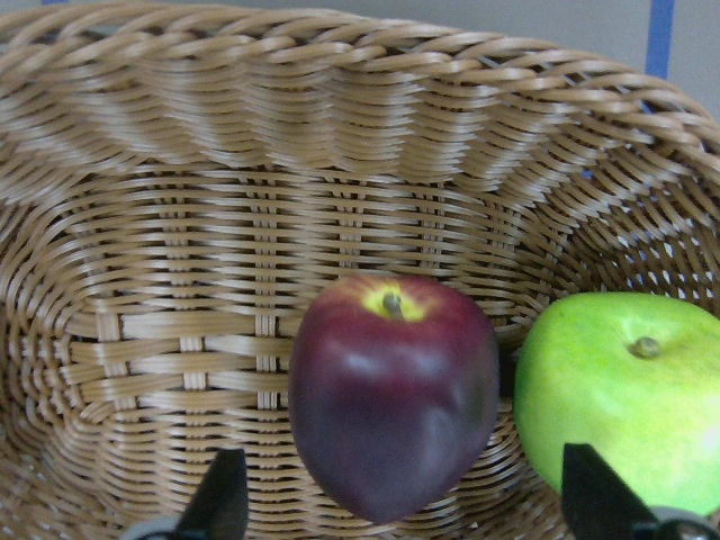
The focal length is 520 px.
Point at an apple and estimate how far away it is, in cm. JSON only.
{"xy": [394, 393], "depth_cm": 16.4}
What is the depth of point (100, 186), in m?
0.20
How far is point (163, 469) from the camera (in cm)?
22.8
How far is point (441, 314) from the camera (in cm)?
17.9
